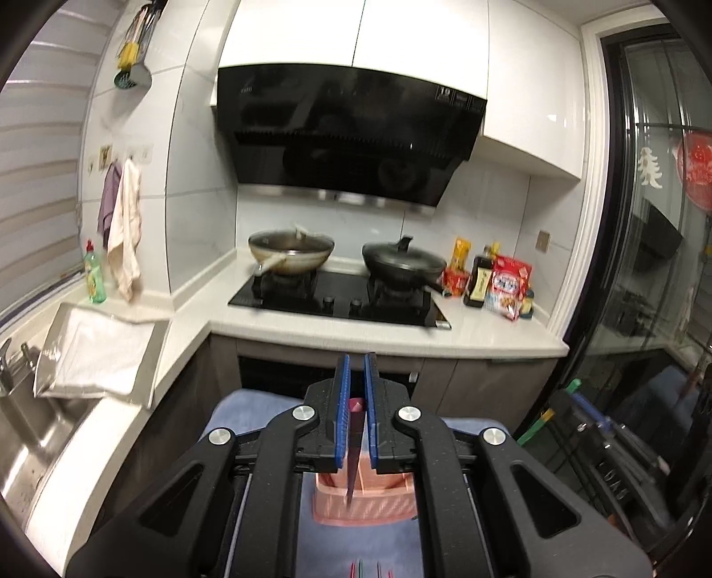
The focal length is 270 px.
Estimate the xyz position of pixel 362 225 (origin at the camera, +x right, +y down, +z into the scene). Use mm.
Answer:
(26, -292, 1247)

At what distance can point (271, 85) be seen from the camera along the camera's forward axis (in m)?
0.663

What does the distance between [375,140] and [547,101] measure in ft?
2.375

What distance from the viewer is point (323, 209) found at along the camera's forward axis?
3.967ft

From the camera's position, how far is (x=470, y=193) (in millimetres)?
1209

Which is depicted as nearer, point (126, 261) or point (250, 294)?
point (126, 261)

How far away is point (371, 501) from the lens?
289 mm

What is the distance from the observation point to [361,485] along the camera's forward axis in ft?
1.160

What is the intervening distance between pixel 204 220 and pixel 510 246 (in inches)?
57.71

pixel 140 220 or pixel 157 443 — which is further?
pixel 140 220

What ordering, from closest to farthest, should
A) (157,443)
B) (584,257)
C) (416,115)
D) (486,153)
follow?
(157,443) < (416,115) < (584,257) < (486,153)

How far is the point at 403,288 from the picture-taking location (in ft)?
3.170

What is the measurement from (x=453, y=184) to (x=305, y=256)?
0.799m

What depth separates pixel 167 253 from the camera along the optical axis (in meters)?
0.669

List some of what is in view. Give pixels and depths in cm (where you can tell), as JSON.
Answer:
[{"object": "dark red chopstick", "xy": [354, 458]}, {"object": "pink slotted basket", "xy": [363, 507], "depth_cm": 29.8}]

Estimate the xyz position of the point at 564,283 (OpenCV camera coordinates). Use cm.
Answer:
(86.9, -2.2, 90.9)

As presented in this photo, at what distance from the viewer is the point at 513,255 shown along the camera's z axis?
1.337 m

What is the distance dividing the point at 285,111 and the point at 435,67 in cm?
51.2
